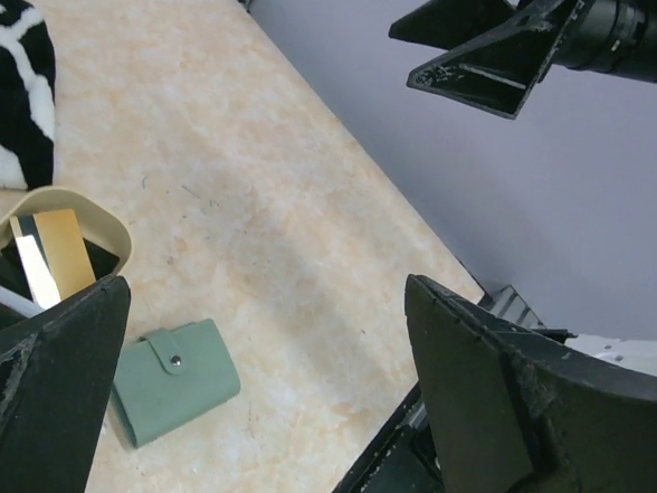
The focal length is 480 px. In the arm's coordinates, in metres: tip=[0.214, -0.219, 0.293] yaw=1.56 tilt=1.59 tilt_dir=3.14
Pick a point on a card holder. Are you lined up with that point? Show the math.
Card holder: at (175, 372)
Where the gripper would land if lowered vertically: (74, 488)
Offset right in the picture ~ 0.057 m
Offset up in the picture ~ 0.090 m
Picture right, in the arm's axes = (cos(yaw), sin(yaw)) = (cos(1.56), sin(1.56)) = (0.011, 1.000)
Picture up, in the arm's axes = (-sin(yaw), cos(yaw)) = (-1.000, 0.011)
Move = offset right * picture right + offset up * picture up = 0.057 * (0.011, 1.000) + 0.090 * (-1.000, 0.011) = (-0.089, 0.058) m
Goal = tip + move = (0.214, -0.219) + (-0.089, 0.058) = (0.125, -0.161) m
Distance to move = sqrt((-0.089)**2 + 0.058**2) = 0.106 m
Lined up (within 0.02 m)? 0.106 >= 0.02, so no
